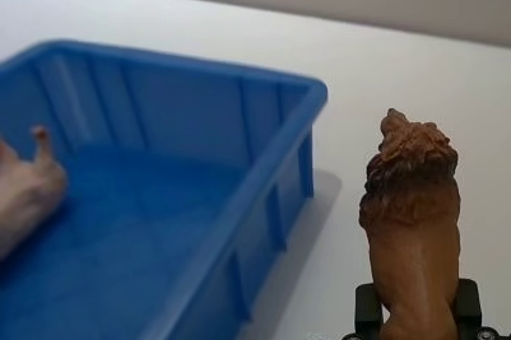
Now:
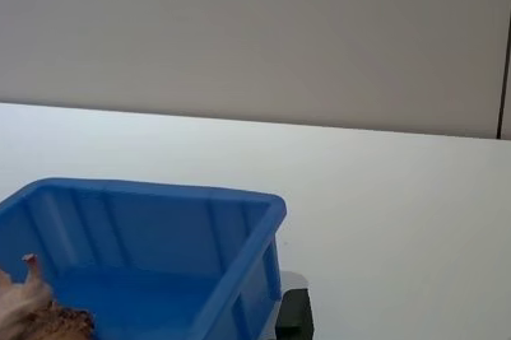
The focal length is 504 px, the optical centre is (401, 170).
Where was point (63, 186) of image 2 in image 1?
[77, 50]
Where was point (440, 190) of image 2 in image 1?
[486, 101]
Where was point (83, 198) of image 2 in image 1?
[99, 65]
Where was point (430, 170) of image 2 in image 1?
[475, 78]
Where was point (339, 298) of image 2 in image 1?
hidden
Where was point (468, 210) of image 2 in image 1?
out of view
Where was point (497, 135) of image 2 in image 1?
out of view
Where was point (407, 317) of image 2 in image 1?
hidden
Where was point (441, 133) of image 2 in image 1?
[487, 42]
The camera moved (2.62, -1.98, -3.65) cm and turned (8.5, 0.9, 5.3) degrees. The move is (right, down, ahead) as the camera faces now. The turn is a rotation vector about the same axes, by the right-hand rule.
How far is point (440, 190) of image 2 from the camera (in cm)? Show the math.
In image 1: (486, 101)
Lens distortion: small
Without the rotation = (486, 101) rotated by (-8.5, -0.9, -5.3) degrees = (474, 169)
Disparity in x = 474 - 440 = 34 px
Pixels from centre = 474 - 401 = 73 px
Depth = (focal length * move right - pixels from centre * move ahead) / disparity = (504 * 2.62 - 73 * (-3.65)) / 34 = (1320.48 - (-266.45)) / 34 = 1586.93 / 34 = 46.7 cm
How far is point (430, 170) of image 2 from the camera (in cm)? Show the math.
In image 1: (475, 78)
Lens distortion: small
Without the rotation = (475, 78) rotated by (-8.5, -0.9, -5.3) degrees = (461, 148)
Disparity in x = 461 - 430 = 31 px
Pixels from centre = 461 - 401 = 60 px
Depth = (focal length * move right - pixels from centre * move ahead) / disparity = (504 * 2.62 - 60 * (-3.65)) / 31 = (1320.48 - (-219)) / 31 = 1539.48 / 31 = 49.7 cm
